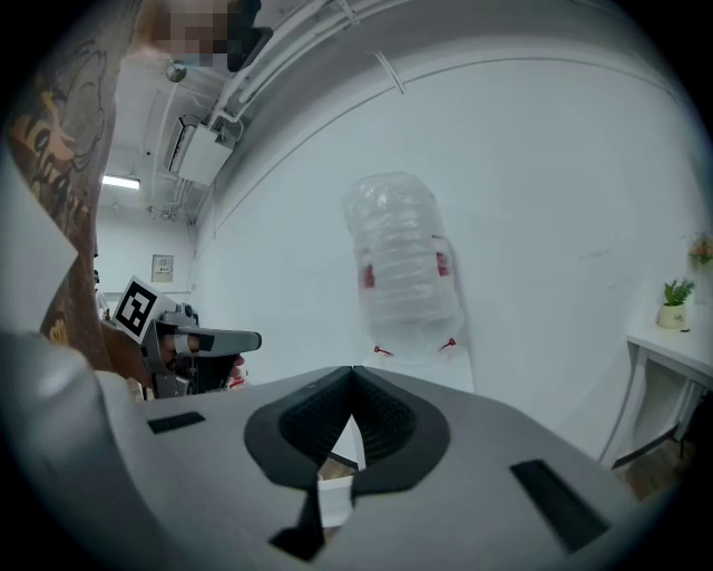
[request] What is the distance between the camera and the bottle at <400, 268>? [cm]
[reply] 37.3 cm
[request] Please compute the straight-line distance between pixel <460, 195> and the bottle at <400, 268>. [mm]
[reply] 417 mm
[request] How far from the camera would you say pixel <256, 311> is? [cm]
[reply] 114.9 cm
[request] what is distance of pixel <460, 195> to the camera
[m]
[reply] 0.510 m
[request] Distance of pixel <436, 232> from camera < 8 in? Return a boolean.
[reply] false
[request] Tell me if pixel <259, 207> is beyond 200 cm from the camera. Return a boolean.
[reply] false
